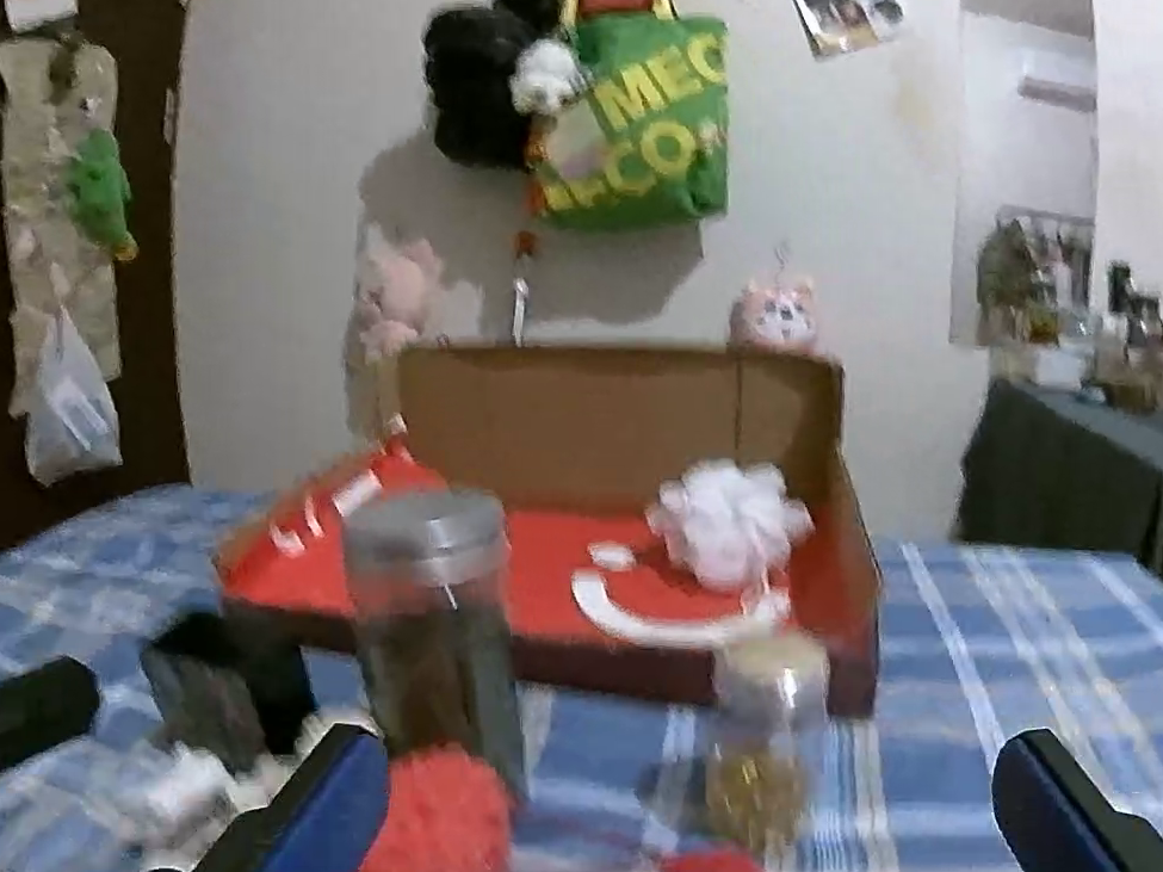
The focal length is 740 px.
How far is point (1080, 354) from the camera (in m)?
1.224
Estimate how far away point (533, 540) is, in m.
0.542
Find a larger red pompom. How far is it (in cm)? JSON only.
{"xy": [431, 849], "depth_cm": 18.1}
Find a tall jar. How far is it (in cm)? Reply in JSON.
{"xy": [438, 623], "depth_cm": 22.7}
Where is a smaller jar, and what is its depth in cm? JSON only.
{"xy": [764, 730], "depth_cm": 24.6}
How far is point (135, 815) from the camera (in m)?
0.233
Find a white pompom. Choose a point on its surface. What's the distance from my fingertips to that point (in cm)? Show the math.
Where the fingertips would meet: at (692, 727), depth ≈ 12.9 cm
White pompom: at (722, 513), depth ≈ 47.8 cm
Forward = object depth - fingertip depth = 47.8 - 12.9 = 34.9 cm
Right of the fingertips ≈ 2.2 cm
Down from the fingertips ≈ -4.3 cm
Straight-line distance = sqrt(forward^2 + right^2 + down^2) = sqrt(34.9^2 + 2.2^2 + (-4.3)^2) = 35.2 cm
